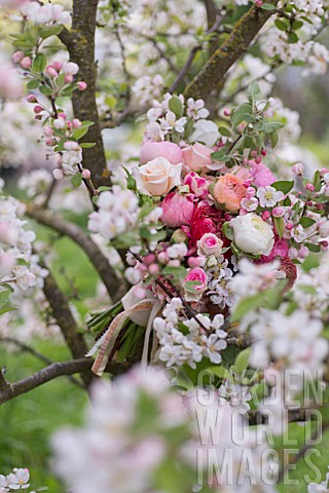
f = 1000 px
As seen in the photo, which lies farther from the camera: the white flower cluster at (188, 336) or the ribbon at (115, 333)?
the ribbon

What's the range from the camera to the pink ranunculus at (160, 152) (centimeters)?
135.7 cm

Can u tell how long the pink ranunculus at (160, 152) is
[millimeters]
57 mm

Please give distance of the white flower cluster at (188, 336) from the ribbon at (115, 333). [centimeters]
25.0 cm

